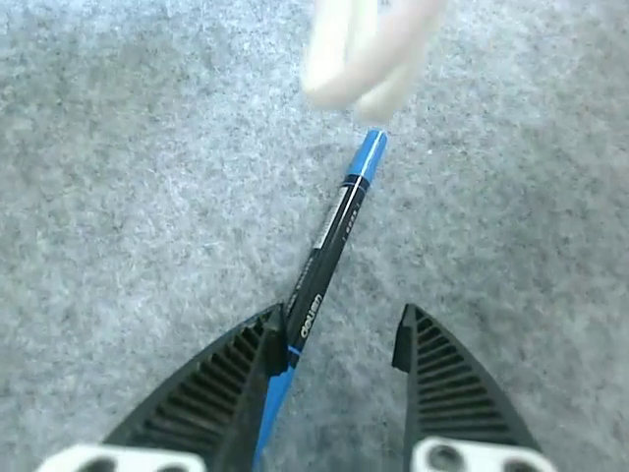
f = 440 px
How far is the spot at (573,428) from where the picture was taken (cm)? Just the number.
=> 16.8
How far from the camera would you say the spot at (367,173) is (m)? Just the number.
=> 0.194
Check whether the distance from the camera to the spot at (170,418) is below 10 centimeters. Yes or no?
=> yes
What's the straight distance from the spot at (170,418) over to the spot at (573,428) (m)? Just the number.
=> 0.153
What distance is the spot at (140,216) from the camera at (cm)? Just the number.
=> 18.5
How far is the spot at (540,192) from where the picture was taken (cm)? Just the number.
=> 21.6
